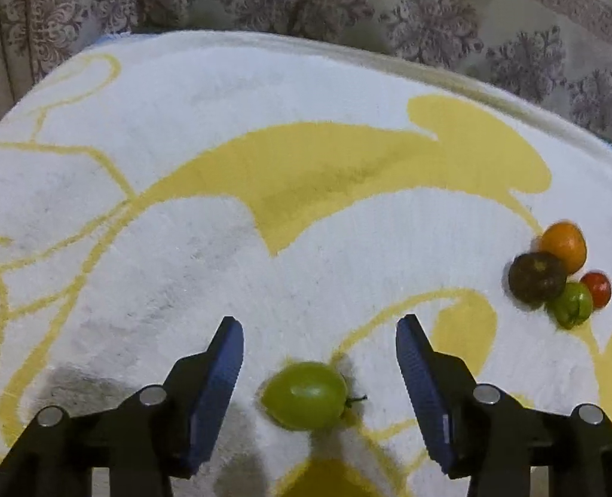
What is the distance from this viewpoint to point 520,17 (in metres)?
0.322

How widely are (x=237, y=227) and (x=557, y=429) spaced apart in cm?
16.2

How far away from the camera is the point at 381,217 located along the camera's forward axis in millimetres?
215

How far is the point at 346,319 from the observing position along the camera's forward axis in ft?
0.567

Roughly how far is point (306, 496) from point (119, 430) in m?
0.091

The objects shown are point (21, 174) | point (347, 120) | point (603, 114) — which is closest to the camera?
point (21, 174)

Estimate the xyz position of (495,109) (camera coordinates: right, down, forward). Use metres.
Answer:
(0.211, -0.153, 0.350)

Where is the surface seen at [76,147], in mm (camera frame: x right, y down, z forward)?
(-150, -63, 199)

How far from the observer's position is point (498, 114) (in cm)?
34.5

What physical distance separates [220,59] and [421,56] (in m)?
0.267

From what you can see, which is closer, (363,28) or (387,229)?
(387,229)

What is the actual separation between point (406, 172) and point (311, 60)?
0.162 metres

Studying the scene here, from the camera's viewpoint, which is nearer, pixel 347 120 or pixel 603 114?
pixel 347 120

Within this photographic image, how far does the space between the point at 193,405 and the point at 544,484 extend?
6.96 inches

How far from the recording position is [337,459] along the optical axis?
0.440 feet

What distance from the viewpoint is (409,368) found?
4.20 inches

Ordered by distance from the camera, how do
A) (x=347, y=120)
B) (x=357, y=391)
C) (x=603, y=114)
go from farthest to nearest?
(x=603, y=114) → (x=347, y=120) → (x=357, y=391)

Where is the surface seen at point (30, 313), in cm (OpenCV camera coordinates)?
(-13.2, 3.3, 13.8)

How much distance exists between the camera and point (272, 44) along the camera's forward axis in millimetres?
320

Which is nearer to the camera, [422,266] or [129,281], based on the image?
[129,281]

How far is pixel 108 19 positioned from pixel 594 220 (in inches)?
22.72

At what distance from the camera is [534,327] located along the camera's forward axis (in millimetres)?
190

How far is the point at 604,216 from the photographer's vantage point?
0.270 m
